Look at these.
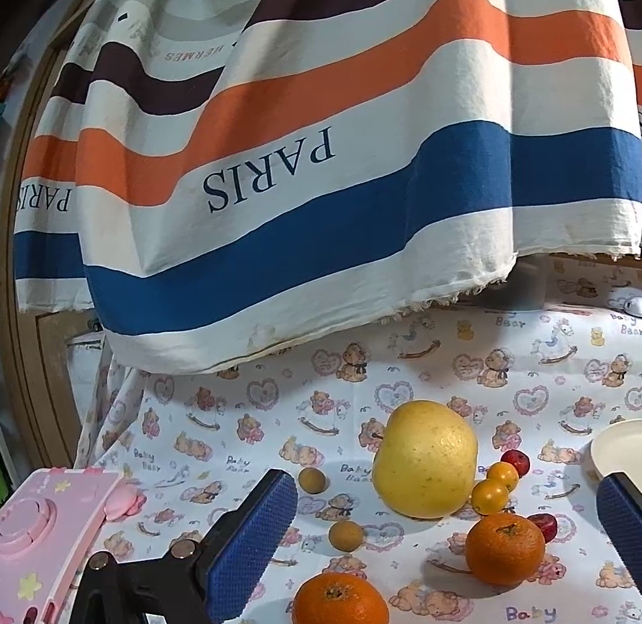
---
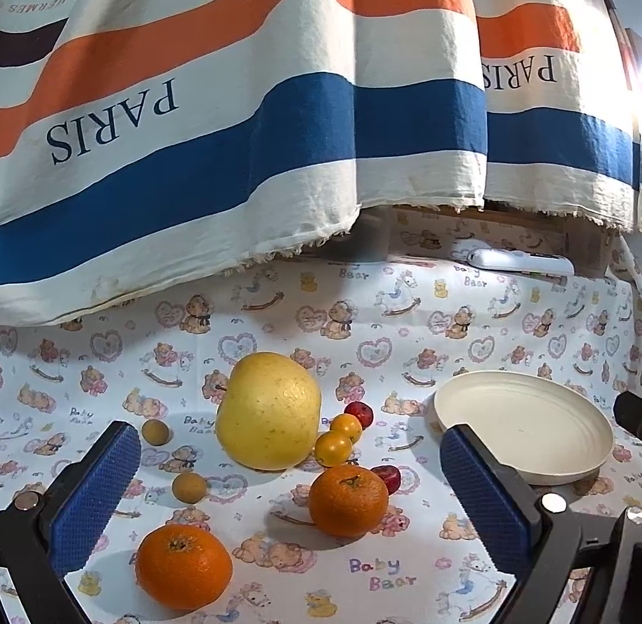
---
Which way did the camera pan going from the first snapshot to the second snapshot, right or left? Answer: Right
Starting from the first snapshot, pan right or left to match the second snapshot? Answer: Right
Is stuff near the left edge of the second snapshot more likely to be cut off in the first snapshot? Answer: No
